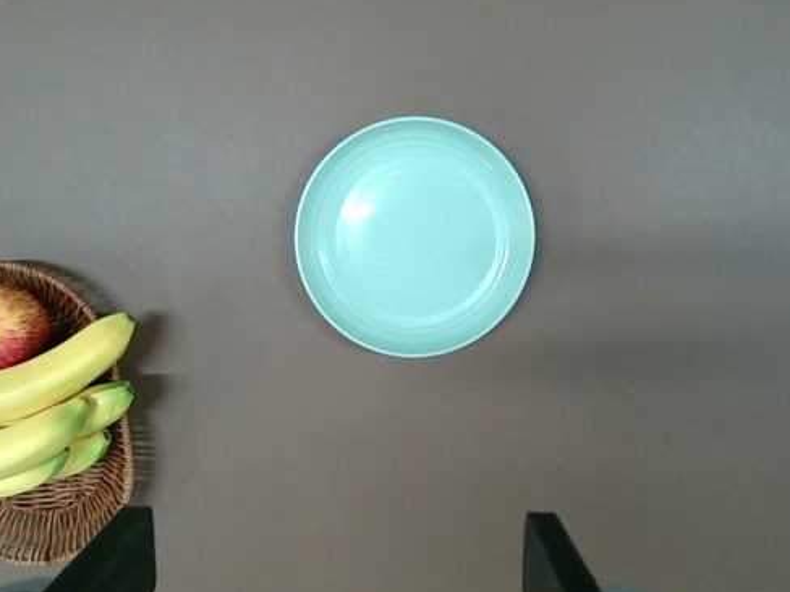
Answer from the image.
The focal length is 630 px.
### how much to move the arm left or right and up or down so it lines up with the plate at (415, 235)
(Unit: cm)
Right: 3.9 cm; up: 9.2 cm.

### How far ahead of the fingertips is the plate, measured along the gripper's pointing direction in cm?
38.3 cm.

